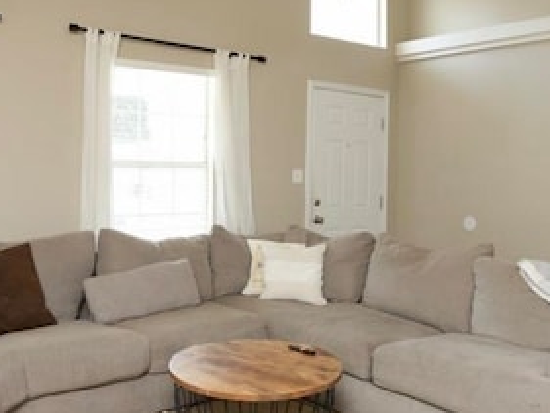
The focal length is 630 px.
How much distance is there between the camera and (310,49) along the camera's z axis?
5499mm

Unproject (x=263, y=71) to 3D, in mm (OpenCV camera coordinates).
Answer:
(-100, -1126, 5186)

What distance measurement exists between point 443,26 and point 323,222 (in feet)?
7.29

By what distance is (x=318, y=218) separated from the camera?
564cm

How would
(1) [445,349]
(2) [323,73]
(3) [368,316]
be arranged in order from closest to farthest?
(1) [445,349] < (3) [368,316] < (2) [323,73]

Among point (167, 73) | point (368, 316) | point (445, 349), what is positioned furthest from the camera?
point (167, 73)

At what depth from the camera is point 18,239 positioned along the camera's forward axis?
13.3ft

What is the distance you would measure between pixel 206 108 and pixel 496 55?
265 cm

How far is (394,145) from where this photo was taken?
632 centimetres

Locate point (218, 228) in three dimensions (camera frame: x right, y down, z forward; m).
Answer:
(-0.41, 0.15, 4.51)

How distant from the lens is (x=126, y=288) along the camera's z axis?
3.71m

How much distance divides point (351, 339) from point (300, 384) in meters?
0.82

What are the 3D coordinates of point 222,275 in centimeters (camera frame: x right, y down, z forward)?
(-37, 47, 436)

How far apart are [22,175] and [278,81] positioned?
2.25 meters

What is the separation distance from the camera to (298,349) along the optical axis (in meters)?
3.14

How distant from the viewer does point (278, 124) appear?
17.4ft

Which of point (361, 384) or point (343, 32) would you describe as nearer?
point (361, 384)

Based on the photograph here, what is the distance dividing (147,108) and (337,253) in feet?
5.73

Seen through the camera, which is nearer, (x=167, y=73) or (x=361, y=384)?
(x=361, y=384)

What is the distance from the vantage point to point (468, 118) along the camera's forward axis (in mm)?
5794

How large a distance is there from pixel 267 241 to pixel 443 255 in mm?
1314

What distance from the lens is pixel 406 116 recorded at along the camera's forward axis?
20.5 ft

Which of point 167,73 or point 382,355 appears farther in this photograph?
point 167,73
